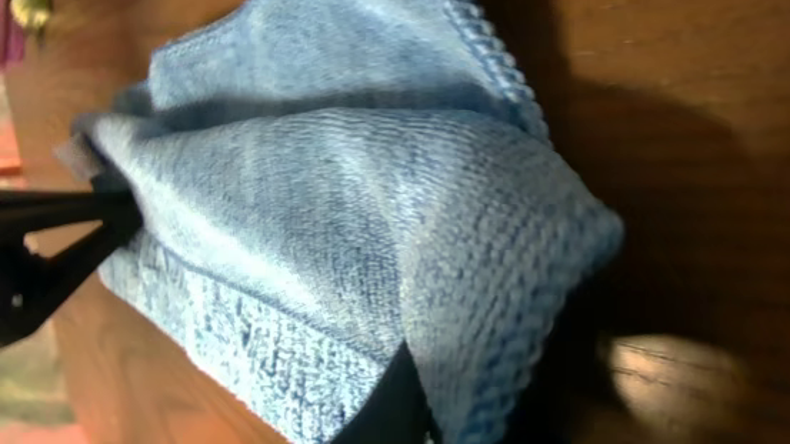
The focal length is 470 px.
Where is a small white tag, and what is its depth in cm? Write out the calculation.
Pixel: (75, 153)
Endpoints: (67, 141), (91, 179)
Size in the image = √((91 - 67)² + (179 - 141)²) = 45 px
Actual size ≈ 2.2 cm
Depth = focal length × actual size / size in the image = 470 × 2.2 / 45 = 23.0 cm
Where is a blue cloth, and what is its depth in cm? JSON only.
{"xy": [373, 214], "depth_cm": 9.6}
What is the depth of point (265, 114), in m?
0.136
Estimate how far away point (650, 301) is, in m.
0.070
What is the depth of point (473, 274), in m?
0.066
